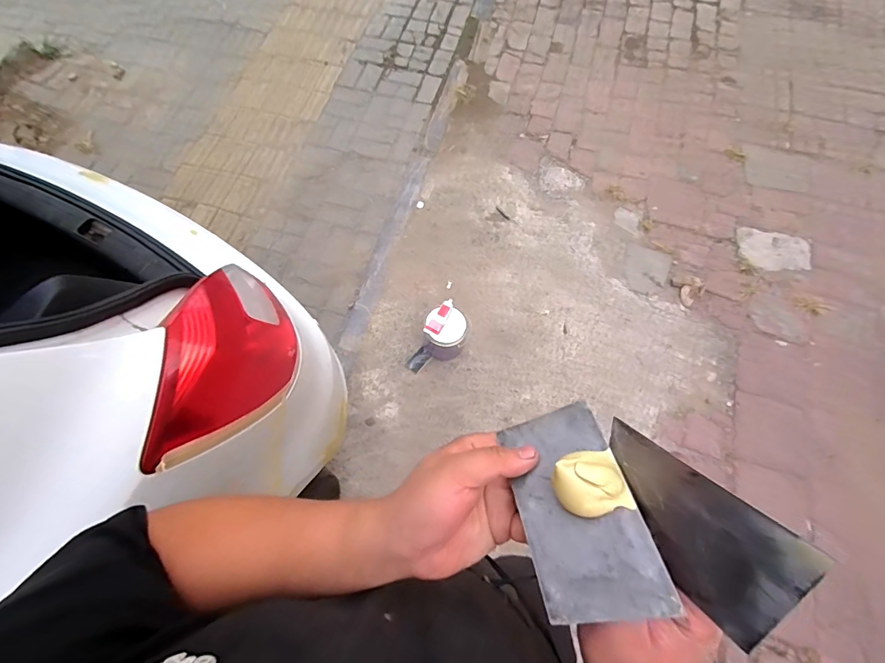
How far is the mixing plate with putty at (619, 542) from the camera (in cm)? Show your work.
Edge pixels: (540, 415), (619, 621)
Real size ≈ 14.6 cm
Size in the image = √((619 - 540)² + (621 - 415)²) = 221 px
Focal length ≈ 430 px
Distance from the camera = focal length · real size / size in the image = 430 · 14.6 / 221 = 28.4 cm
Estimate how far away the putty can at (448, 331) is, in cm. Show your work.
Edge pixels: (444, 302), (444, 361)
Real size ≈ 21.3 cm
Size in the image = 361 - 302 = 59 px
Distance from the camera = focal length · real size / size in the image = 430 · 21.3 / 59 = 155.2 cm
